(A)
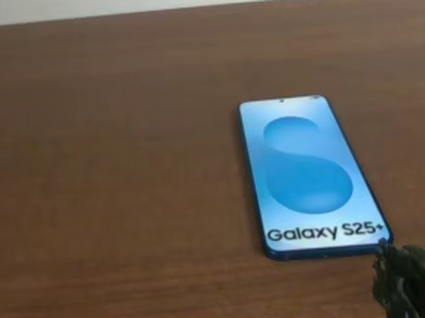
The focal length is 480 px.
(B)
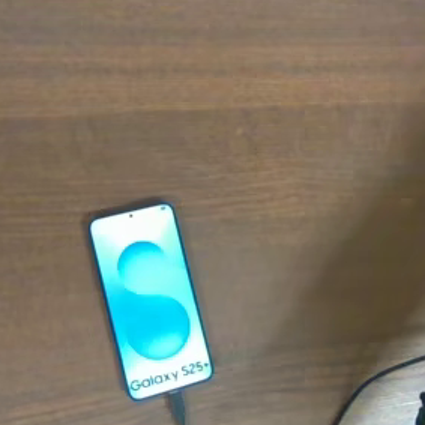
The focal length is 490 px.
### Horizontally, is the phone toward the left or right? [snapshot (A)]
right

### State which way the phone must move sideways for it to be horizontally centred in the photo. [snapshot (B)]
right

